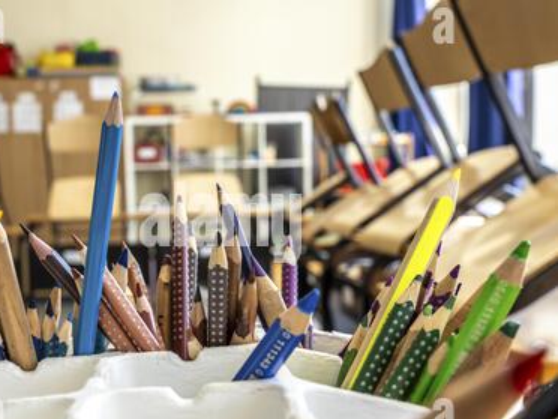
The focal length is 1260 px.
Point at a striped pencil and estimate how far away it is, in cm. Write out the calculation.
Position in the image: (101, 227)
Edges: (83, 353), (116, 92)
Size in pixels = sqrt((116 - 83)^2 + (353 - 92)^2) = 263 px
Physical size ≈ 12.5 cm
Distance = focal length * physical size / size in pixels = 1260 * 12.5 / 263 = 59.9 cm
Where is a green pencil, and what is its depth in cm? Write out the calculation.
Position in the image: (483, 316)
Edges: (426, 404), (528, 242)
Size in pixels = sqrt((528 - 426)^2 + (404 - 242)^2) = 191 px
Physical size ≈ 8.8 cm
Distance = focal length * physical size / size in pixels = 1260 * 8.8 / 191 = 58.1 cm
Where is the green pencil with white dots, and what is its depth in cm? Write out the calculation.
Position in the image: (387, 338)
Edges: (360, 391), (420, 275)
Size in pixels = sqrt((420 - 360)^2 + (391 - 275)^2) = 131 px
Physical size ≈ 6.2 cm
Distance = focal length * physical size / size in pixels = 1260 * 6.2 / 131 = 59.6 cm
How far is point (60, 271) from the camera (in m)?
0.617
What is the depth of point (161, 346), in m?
0.624
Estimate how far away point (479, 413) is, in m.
0.546
